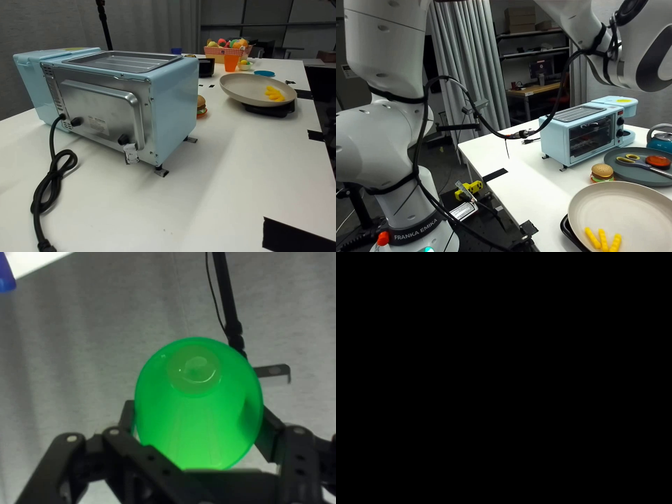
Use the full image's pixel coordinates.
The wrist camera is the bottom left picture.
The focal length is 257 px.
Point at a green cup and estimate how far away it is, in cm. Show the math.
Location: (195, 416)
Endpoints: (134, 403), (263, 403)
Apparent span = 263 − 134 = 129 px
True span ≈ 7.2 cm
Depth = focal length × true span / apparent span = 257 × 7.2 / 129 = 14.3 cm
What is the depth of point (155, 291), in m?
0.912
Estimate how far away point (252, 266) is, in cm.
83.9
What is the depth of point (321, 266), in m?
0.778
